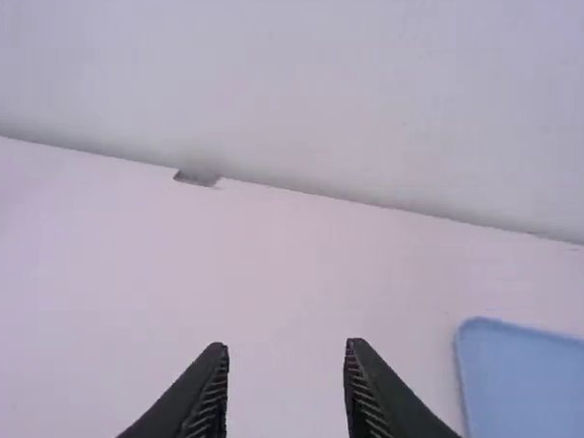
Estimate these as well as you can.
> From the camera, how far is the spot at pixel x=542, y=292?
0.47 m
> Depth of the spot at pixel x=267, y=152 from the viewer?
0.57 m
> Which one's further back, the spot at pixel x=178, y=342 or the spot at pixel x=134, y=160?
The spot at pixel x=134, y=160
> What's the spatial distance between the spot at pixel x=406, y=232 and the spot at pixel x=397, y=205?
0.06 m
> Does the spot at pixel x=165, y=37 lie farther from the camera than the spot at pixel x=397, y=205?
No
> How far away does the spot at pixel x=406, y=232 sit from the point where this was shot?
0.53 m
